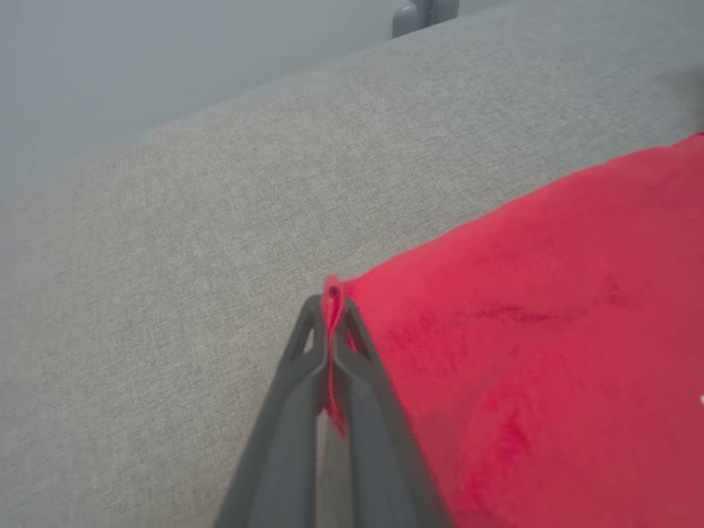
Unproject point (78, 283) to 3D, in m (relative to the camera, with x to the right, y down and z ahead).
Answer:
(-0.142, 0.010, 0.179)

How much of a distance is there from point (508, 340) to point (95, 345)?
0.187 metres

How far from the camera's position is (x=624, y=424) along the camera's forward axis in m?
0.138

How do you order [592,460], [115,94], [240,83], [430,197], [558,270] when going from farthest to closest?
[240,83] > [115,94] > [430,197] > [558,270] > [592,460]

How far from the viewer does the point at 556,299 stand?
6.36 inches

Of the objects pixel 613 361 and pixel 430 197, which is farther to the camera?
pixel 430 197

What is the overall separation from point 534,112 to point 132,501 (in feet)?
0.930

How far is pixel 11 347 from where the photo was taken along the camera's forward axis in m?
0.164

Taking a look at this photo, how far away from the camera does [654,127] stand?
21.4 centimetres

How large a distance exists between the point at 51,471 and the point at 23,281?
0.343 feet

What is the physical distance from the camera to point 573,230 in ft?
0.584

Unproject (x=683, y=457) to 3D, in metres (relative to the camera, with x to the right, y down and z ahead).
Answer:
(0.123, 0.072, 0.128)

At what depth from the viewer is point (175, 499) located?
129 millimetres

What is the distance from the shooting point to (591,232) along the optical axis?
178mm

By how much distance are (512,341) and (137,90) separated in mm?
522

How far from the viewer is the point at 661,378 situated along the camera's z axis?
0.145m

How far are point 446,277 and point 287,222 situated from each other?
0.085 m

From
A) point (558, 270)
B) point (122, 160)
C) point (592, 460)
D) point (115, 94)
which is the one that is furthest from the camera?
point (115, 94)

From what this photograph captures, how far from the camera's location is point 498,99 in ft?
0.763

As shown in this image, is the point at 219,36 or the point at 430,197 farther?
the point at 219,36

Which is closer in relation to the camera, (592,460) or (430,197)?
(592,460)

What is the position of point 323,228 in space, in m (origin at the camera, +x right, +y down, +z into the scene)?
(-0.014, -0.018, 0.186)

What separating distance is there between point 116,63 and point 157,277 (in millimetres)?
393
